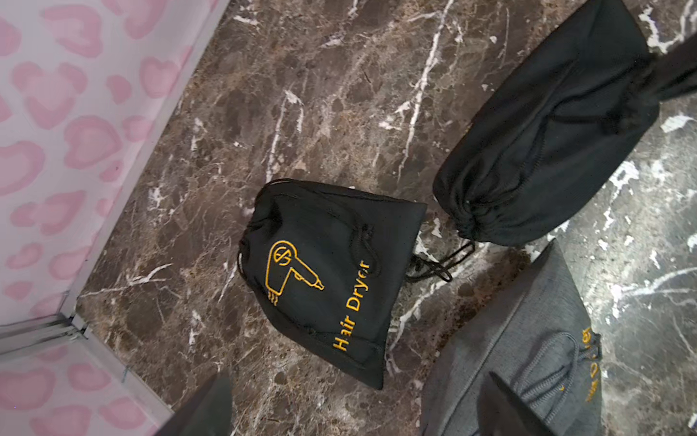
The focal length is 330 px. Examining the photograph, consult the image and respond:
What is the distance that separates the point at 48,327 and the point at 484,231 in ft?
2.091

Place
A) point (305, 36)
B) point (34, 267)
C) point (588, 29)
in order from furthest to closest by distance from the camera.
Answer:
point (34, 267)
point (305, 36)
point (588, 29)

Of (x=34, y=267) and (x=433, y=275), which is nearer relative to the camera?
(x=433, y=275)

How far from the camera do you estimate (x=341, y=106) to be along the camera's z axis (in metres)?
0.406

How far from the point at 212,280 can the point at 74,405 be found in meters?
0.262

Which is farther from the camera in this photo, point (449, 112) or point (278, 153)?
point (278, 153)

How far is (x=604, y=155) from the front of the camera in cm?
26.5

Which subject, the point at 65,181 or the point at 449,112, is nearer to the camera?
the point at 449,112

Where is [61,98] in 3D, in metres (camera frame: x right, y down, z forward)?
(-0.339, -0.133, 0.382)

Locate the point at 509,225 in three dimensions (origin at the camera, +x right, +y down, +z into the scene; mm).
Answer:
(140, 5, 281)

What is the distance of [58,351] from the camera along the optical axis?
1.705ft

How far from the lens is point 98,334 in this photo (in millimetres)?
492

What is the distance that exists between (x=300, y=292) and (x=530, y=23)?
0.374 metres

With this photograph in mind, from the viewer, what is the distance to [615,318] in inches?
13.07

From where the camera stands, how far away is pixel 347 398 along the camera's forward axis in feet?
1.305

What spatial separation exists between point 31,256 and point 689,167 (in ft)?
2.599

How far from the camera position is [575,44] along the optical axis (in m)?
0.280

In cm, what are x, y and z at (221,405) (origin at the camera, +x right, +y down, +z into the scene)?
(-3.4, 4.7, 9.0)

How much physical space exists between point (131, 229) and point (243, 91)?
0.251 m

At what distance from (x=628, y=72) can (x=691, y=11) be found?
157 mm

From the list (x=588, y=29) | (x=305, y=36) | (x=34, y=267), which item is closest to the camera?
(x=588, y=29)

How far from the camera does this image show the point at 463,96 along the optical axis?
14.58 inches

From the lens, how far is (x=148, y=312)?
0.471 m
